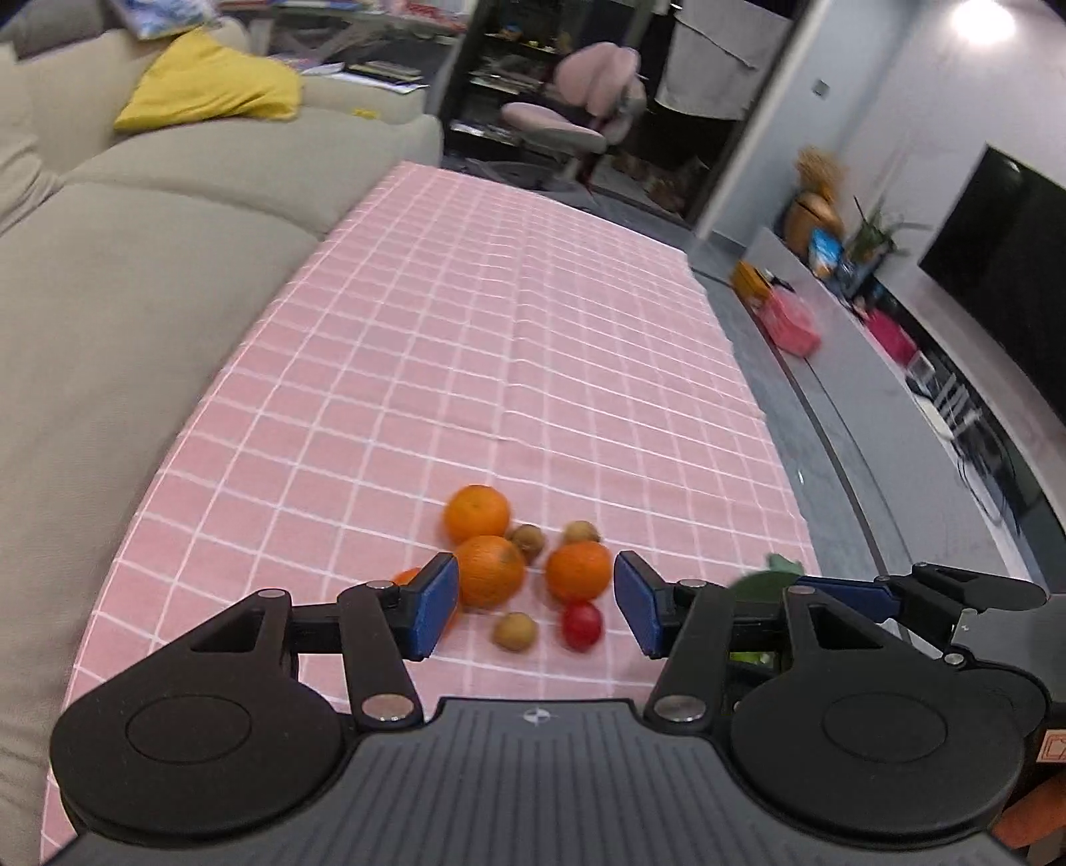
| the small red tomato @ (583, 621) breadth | 2.6 centimetres |
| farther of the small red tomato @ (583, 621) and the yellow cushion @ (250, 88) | the yellow cushion |
